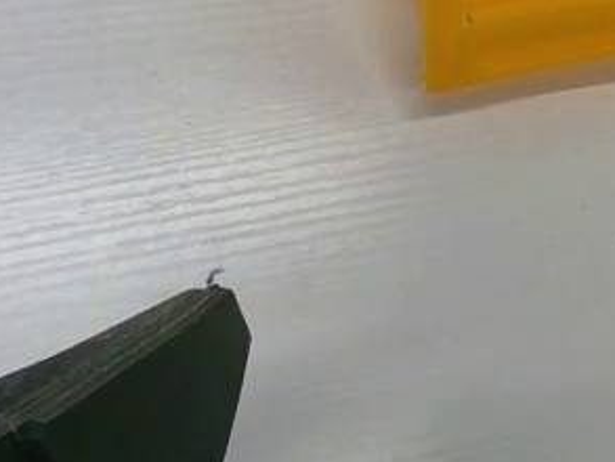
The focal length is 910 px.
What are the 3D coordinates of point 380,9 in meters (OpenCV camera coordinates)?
(0.025, -0.075, 0.308)

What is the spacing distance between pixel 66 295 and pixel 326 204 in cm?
8.1

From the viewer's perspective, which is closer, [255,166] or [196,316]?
[196,316]

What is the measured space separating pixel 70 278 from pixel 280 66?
0.091m

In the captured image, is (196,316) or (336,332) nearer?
(196,316)

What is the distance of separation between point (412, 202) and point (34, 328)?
0.119m

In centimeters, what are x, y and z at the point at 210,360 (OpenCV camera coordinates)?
(-1.3, 1.9, 14.2)

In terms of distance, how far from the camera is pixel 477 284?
30.2 cm

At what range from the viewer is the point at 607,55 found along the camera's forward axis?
28.6 centimetres

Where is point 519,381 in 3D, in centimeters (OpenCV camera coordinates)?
(7.1, 5.1, 30.1)

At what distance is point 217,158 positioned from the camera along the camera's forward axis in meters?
0.301

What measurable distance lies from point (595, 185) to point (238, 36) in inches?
5.11

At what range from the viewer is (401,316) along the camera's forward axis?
0.300m

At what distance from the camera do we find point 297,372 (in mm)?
297

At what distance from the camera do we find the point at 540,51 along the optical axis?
277 mm

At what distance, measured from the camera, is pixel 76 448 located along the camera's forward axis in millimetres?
104

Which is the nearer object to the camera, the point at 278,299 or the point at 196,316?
the point at 196,316

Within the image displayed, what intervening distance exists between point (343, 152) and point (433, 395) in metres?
0.085

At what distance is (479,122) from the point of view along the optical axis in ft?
1.006

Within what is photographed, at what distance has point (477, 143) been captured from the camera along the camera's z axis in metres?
0.306

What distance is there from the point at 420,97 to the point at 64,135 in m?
0.111
